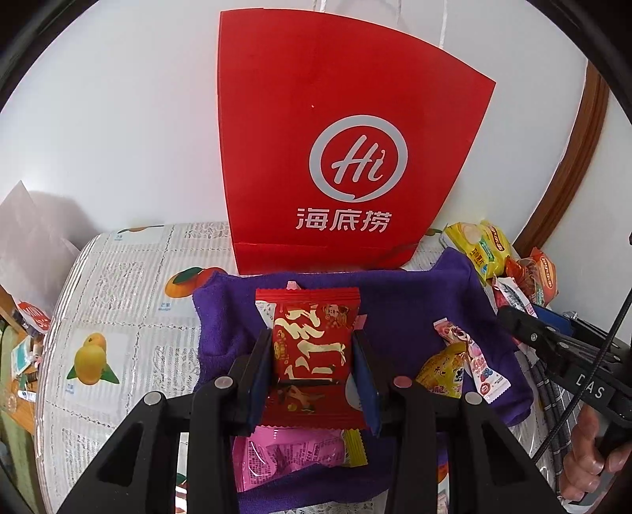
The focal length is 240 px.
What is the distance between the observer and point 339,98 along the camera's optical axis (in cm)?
13.8

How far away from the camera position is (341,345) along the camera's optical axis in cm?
10.3

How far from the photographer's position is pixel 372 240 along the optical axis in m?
0.261

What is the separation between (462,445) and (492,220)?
0.552 meters

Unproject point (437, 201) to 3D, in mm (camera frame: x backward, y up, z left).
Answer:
(-226, 77, -136)

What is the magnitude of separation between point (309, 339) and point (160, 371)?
0.610ft

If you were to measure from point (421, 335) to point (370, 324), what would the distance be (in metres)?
0.065

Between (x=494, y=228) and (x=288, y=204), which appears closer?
(x=288, y=204)

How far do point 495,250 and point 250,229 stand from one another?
0.394 meters

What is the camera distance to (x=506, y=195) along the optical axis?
1.224ft

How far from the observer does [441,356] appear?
197 mm

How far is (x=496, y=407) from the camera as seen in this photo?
186mm

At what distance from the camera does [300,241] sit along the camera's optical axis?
253mm

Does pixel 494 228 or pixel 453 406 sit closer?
pixel 453 406

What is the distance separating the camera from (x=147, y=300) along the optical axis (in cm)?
24.3

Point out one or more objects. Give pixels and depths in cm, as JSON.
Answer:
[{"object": "purple towel", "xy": [395, 304], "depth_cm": 27.5}, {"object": "red paper bag", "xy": [344, 158], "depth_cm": 17.9}, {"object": "pink-white candy wrapper", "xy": [477, 363], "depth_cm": 21.1}, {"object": "fruit-print tablecloth", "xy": [119, 316], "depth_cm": 22.0}, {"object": "yellow packet", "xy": [442, 371], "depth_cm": 18.3}, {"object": "pink packet", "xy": [284, 455], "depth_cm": 13.7}]

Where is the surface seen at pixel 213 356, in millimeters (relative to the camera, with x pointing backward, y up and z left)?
(-176, -66, 78)

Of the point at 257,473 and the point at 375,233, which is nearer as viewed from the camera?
the point at 257,473
